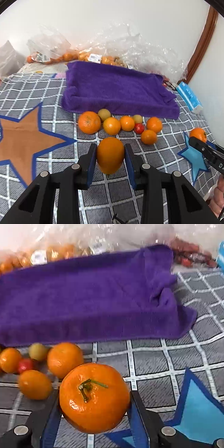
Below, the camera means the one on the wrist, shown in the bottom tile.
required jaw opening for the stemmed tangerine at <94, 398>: 4 cm
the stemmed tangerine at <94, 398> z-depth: 9 cm
